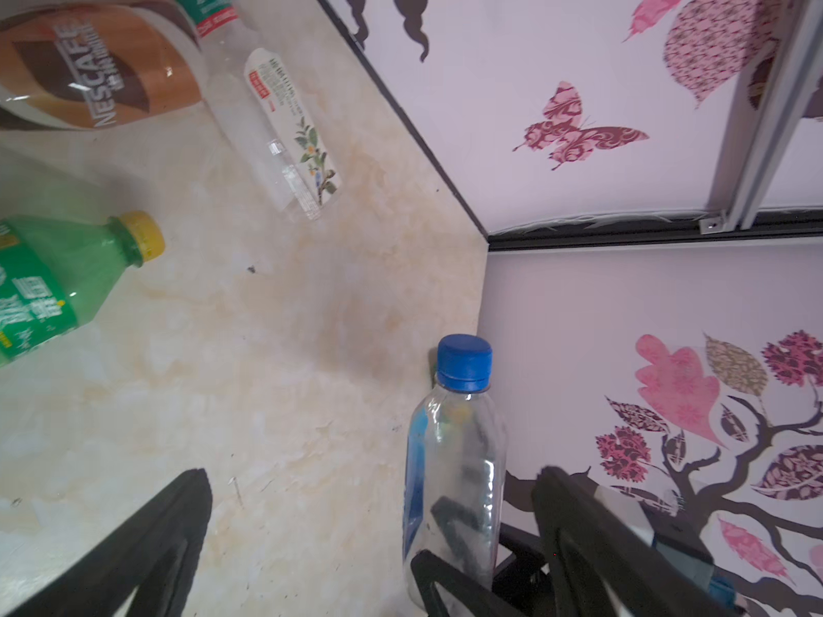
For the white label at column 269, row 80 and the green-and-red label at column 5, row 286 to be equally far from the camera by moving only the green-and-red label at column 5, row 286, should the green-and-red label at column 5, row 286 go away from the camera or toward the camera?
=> away from the camera
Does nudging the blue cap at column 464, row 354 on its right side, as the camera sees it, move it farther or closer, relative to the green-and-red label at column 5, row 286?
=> closer
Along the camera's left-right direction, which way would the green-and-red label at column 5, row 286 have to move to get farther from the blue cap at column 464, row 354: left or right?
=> left
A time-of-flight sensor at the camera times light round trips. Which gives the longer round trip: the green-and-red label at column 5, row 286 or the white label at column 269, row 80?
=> the white label
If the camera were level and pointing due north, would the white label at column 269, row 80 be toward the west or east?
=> west
